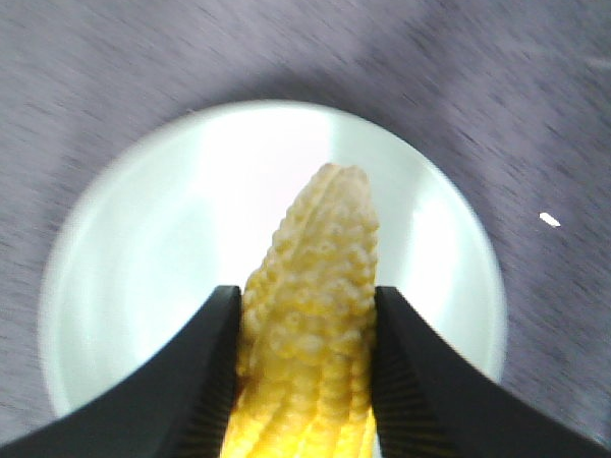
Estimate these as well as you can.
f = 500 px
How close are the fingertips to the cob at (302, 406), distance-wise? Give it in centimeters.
Approx. 2.2 centimeters.
